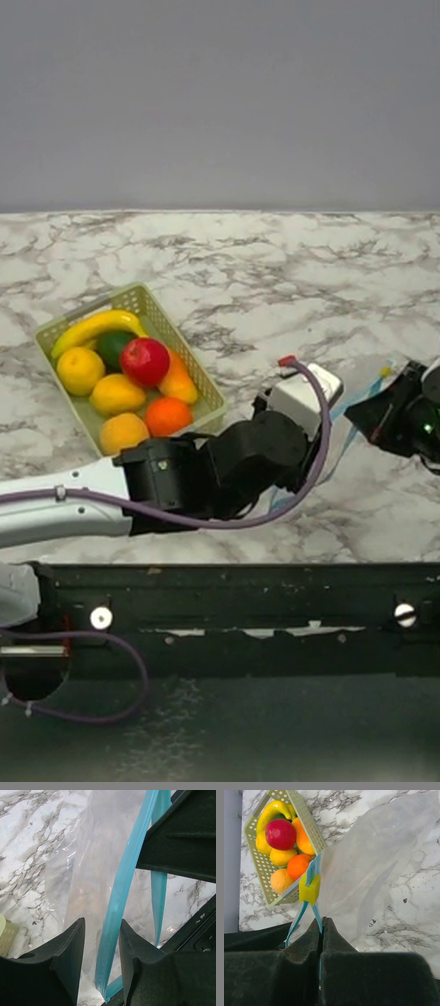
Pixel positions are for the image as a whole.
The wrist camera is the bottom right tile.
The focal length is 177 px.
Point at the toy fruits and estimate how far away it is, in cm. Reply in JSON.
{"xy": [280, 834], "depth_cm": 41.3}
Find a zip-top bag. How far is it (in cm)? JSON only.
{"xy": [380, 866], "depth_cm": 37.4}
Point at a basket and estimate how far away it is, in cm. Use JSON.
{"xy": [262, 877], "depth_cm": 50.4}
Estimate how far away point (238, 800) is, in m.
0.77
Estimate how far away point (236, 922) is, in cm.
77.2
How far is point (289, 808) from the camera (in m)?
0.48
